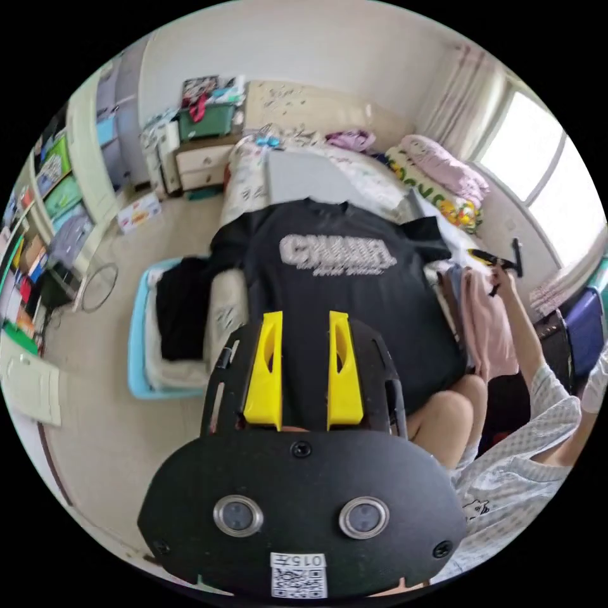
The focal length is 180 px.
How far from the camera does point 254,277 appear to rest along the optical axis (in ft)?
1.319

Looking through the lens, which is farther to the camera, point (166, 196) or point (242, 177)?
point (166, 196)

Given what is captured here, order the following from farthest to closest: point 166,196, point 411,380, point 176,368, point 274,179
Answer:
point 166,196 > point 274,179 > point 176,368 > point 411,380

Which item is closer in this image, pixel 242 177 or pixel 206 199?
pixel 242 177

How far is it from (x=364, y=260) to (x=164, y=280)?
719 mm

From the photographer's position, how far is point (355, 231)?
1.798ft

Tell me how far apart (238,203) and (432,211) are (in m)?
0.864

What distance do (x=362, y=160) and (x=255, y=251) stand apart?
1.467 meters

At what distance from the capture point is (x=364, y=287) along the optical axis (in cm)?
44.0

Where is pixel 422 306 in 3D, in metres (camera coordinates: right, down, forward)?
(0.337, -0.008, 0.455)

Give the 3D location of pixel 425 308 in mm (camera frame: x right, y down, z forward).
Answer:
(349, -3, 456)

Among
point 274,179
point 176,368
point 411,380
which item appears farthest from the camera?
point 274,179

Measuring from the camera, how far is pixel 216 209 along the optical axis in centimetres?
119.7

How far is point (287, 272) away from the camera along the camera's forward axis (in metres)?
0.420

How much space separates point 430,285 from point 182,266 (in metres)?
0.900

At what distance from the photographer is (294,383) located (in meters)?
0.300

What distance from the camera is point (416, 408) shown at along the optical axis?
13.22 inches

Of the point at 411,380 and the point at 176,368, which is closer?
the point at 411,380

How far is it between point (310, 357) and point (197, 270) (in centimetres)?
53.7

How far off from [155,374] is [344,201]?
0.951 metres

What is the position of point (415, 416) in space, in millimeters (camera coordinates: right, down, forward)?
(251, 244, 319)

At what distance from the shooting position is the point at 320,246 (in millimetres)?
484

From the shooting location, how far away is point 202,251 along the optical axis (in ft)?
3.259
